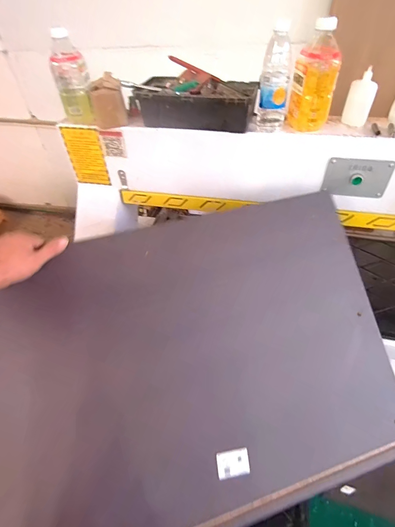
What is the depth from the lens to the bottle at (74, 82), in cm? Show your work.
Edge pixels: (57, 27), (85, 124)
Actual span across the view ≈ 26.9 cm
Span in the image = √((85 − 57)² + (124 − 27)²) = 101 px
Focal length ≈ 290 px
Distance = focal length × actual span ÷ span in the image = 290 × 26.9 ÷ 101 = 77.2 cm
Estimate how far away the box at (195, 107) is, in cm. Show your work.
Edge pixels: (134, 101), (253, 108)
Actual span across the view ≈ 32.0 cm
Span in the image = √((253 − 134)² + (108 − 101)²) = 119 px
Distance = focal length × actual span ÷ span in the image = 290 × 32.0 ÷ 119 = 78.0 cm
